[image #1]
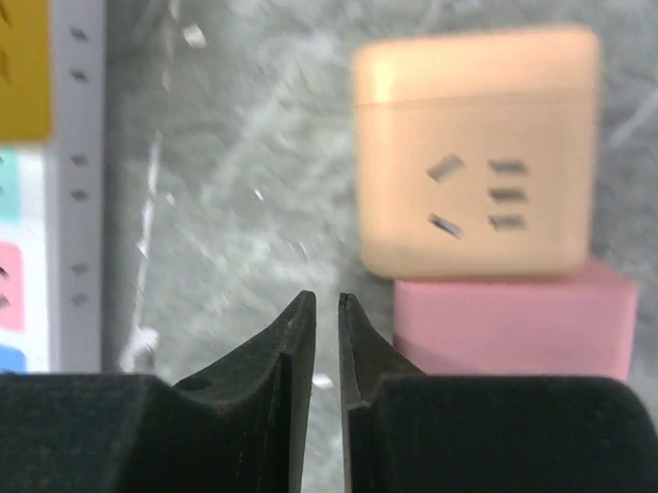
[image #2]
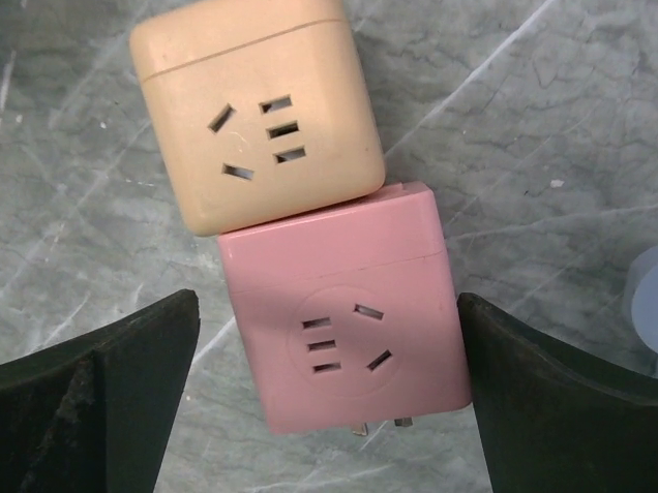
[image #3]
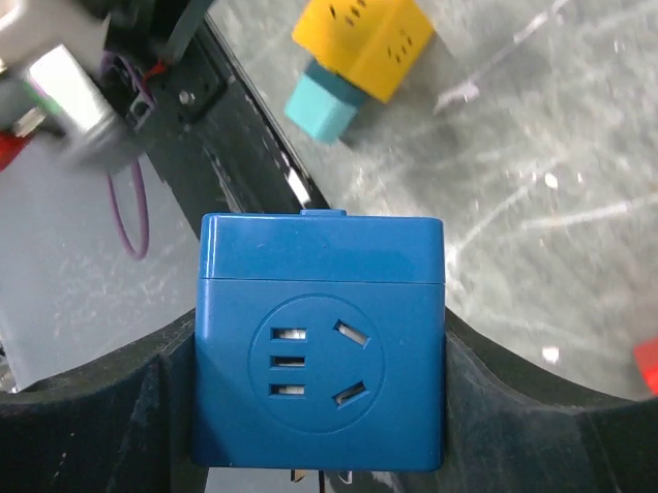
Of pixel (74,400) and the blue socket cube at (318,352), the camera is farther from the blue socket cube at (318,352).
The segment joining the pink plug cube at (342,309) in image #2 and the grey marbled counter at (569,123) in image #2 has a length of 107 mm.
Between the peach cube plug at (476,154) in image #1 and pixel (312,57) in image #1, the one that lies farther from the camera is pixel (312,57) in image #1.
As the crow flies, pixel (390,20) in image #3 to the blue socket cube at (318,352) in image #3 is 225 mm.
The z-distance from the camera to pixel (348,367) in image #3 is 102 mm.
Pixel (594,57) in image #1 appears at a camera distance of 95 mm.
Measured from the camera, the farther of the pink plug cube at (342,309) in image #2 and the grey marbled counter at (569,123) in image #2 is the grey marbled counter.
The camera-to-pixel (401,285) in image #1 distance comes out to 112 mm.
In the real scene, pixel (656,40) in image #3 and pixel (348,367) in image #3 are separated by 264 mm, point to point.
